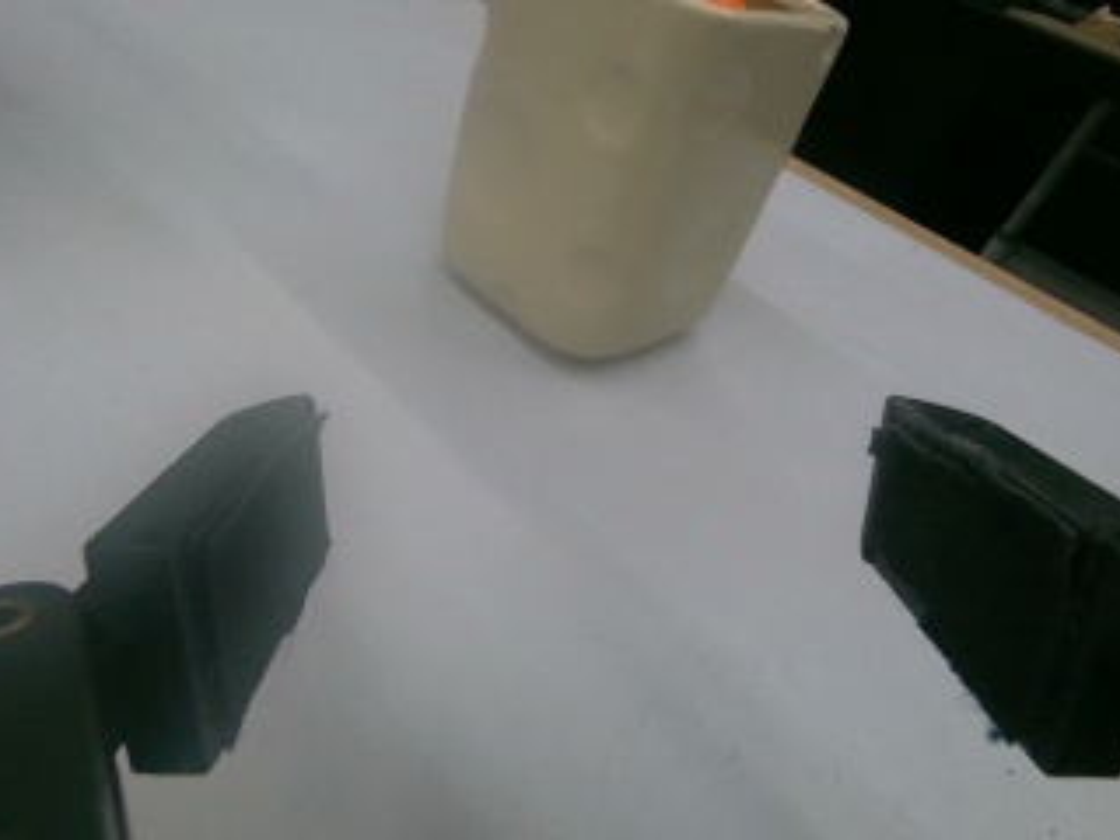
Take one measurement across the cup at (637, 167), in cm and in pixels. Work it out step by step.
Actual size ≈ 9.4 cm
Edge pixels: (461, 131), (766, 194)
Apparent size = √((766 − 461)² + (194 − 131)²) = 311 px
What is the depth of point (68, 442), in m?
0.171
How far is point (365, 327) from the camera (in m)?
0.231
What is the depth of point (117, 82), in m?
0.312
